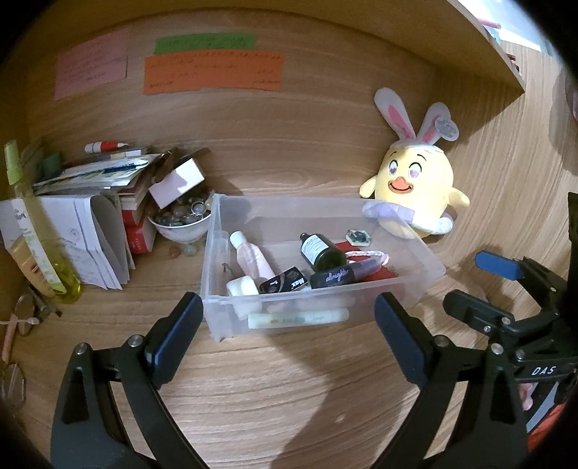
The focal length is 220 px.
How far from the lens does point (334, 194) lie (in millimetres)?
428

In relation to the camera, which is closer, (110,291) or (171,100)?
(110,291)

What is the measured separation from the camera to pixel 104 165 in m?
0.184

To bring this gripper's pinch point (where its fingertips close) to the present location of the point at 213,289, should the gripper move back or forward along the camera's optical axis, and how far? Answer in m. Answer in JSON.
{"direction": "forward", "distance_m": 0.044}

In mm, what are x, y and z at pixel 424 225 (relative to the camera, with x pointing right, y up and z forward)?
(205, 12, 291)

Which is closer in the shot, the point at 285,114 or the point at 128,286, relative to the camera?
the point at 128,286

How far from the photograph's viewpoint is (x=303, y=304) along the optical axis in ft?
0.587

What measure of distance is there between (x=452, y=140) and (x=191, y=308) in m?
0.449

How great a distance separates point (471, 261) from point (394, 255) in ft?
0.604

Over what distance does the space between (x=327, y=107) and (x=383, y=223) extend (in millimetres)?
212

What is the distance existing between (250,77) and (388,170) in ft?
0.896

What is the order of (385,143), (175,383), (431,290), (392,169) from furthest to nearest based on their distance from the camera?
1. (385,143)
2. (392,169)
3. (431,290)
4. (175,383)

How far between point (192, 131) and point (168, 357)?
310 millimetres

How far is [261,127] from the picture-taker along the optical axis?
0.313m

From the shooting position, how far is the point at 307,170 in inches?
15.04

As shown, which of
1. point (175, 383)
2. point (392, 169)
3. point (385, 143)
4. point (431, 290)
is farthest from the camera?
point (385, 143)

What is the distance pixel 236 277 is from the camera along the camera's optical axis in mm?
259

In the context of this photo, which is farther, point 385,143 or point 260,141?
point 385,143

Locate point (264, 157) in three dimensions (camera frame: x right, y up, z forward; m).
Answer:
(-0.039, 0.123, 0.346)

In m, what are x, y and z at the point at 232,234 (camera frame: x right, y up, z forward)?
(-0.081, -0.001, 0.309)

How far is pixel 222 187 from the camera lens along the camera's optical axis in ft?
1.157

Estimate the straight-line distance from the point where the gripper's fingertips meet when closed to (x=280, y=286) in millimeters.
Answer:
108

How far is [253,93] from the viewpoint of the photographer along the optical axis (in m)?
0.276

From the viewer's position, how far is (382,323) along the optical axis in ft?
0.322

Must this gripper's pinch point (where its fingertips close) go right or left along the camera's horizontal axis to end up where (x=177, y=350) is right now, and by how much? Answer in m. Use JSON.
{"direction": "left", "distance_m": 0.046}

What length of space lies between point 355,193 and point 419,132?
18.7 centimetres

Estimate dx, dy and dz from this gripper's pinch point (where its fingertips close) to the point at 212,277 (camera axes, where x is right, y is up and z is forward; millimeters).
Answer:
(-65, -3, 49)
